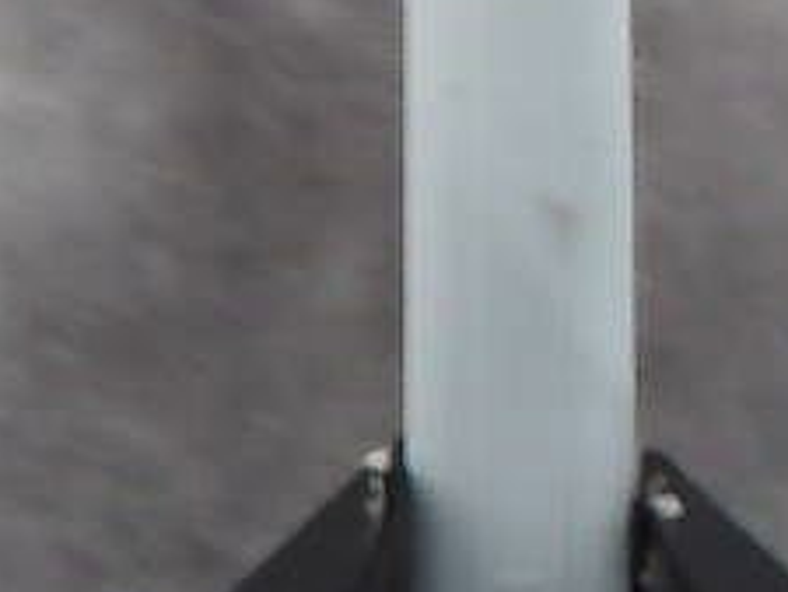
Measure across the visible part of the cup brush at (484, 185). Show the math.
Real size ≈ 1.7 cm
Edges: (404, 185), (632, 185)
Size in pixels = 632 - 404 = 228 px
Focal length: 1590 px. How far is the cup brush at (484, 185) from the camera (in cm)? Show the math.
Distance from the camera = focal length × real size / size in pixels = 1590 × 1.7 / 228 = 11.9 cm
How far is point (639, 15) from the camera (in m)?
0.18
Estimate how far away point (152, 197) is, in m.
0.16
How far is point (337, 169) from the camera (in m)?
0.17
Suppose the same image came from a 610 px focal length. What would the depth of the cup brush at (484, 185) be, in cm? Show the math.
Distance from the camera = focal length × real size / size in pixels = 610 × 1.7 / 228 = 4.5 cm
